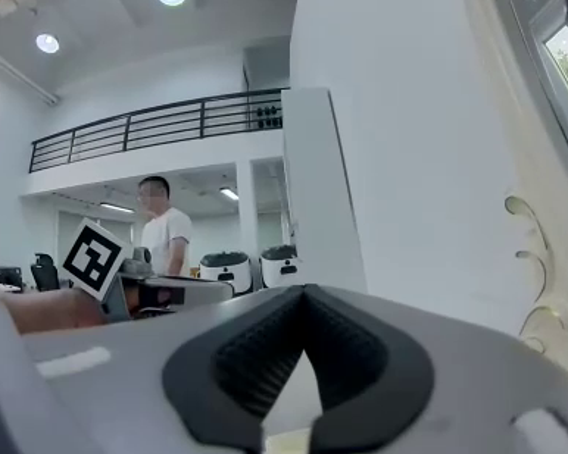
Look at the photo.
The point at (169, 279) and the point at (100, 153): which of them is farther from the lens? point at (100, 153)
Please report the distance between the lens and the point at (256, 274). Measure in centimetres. 281
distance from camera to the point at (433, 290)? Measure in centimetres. 43
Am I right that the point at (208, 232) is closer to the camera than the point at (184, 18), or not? Nope
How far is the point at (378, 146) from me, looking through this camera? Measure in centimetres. 58
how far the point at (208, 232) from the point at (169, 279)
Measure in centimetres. 571
